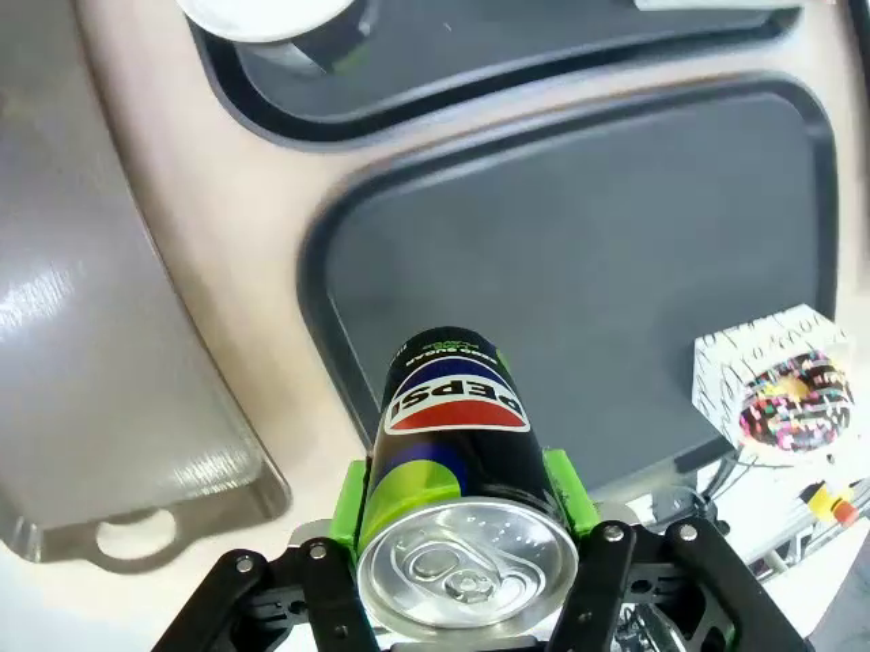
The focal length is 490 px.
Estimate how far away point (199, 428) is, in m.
0.265
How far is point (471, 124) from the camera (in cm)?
21.6
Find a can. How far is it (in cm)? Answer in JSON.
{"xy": [466, 549], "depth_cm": 10.2}
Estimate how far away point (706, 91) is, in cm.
22.0
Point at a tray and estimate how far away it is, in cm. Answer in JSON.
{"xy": [593, 237], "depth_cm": 25.1}
